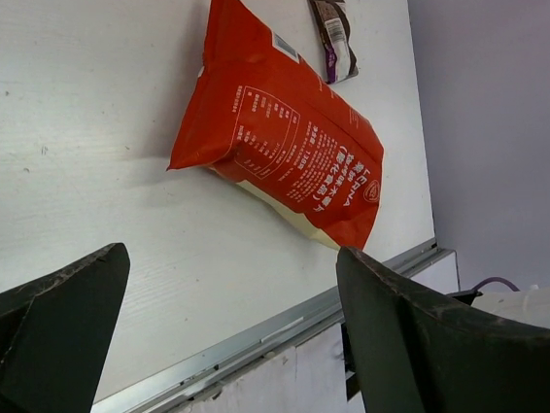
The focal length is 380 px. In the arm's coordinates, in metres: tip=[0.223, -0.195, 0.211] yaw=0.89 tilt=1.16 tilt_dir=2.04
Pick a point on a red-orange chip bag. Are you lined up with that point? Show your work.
Red-orange chip bag: at (265, 123)
Spot straight below the gripper: (66, 252)
Offset right in the image ≈ 0.121 m
Offset up in the image ≈ 0.105 m
Image right, in the arm's axes = (cos(yaw), sin(yaw)) = (cos(0.89), sin(0.89)) = (0.629, 0.777)
Image up, in the arm's axes = (-sin(yaw), cos(yaw)) = (-0.777, 0.629)
Move = offset right × image right + offset up × image up = 0.121 × (0.629, 0.777) + 0.105 × (-0.777, 0.629) = (-0.005, 0.160) m
Target = tip + move = (0.223, -0.195) + (-0.005, 0.160) = (0.218, -0.035) m
Length of the move = √((-0.005)² + 0.160²) = 0.160 m
Lined up (within 0.02 m)? 0.160 ≥ 0.02, so no
